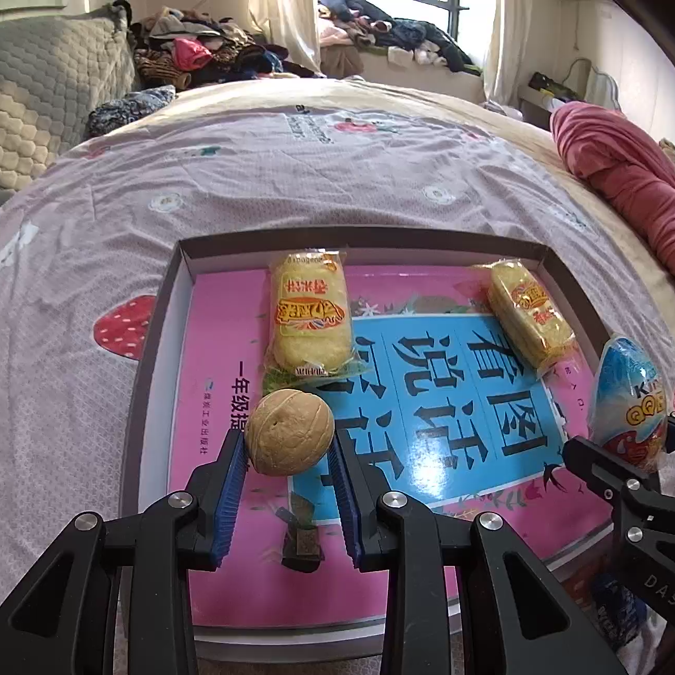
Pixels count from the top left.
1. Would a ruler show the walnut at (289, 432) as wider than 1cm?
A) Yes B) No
A
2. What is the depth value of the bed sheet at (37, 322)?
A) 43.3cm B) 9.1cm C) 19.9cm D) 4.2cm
C
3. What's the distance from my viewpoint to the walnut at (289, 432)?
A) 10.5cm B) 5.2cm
A
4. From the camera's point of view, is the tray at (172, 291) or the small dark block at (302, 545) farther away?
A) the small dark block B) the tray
B
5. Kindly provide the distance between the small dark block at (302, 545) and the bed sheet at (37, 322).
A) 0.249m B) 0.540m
A
